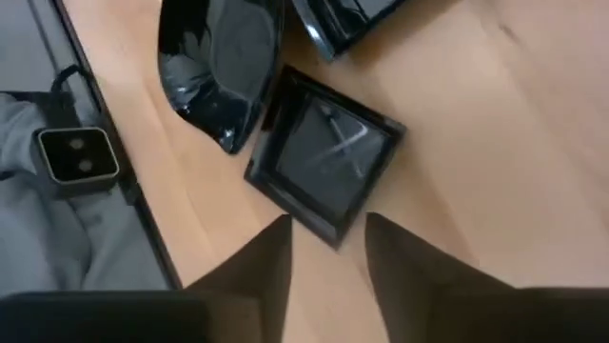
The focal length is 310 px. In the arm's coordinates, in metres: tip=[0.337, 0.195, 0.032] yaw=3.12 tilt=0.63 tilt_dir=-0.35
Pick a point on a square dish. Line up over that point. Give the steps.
Square dish: pixel (324, 167)
Going straight down, the gripper lands at: (366, 207)
Gap right in the image: about -0.020 m
Gap up in the image: about 0.016 m
Image right, in the arm's axes = (cos(yaw), sin(yaw)) = (cos(3.12), sin(3.12)) = (-1.000, 0.022)
Image up, in the arm's axes = (-sin(yaw), cos(yaw)) = (-0.022, -1.000)
Move = gap right * image right + gap up * image up = -0.020 * (-1.000, 0.022) + 0.016 * (-0.022, -1.000) = (0.020, -0.016) m
Target = tip + move = (0.337, 0.195) + (0.020, -0.016) = (0.357, 0.179) m
Distance to move = sqrt(0.020^2 + (-0.016)^2) = 0.026 m
Lined up already (within 0.02 m)? 0.026 >= 0.02, so no
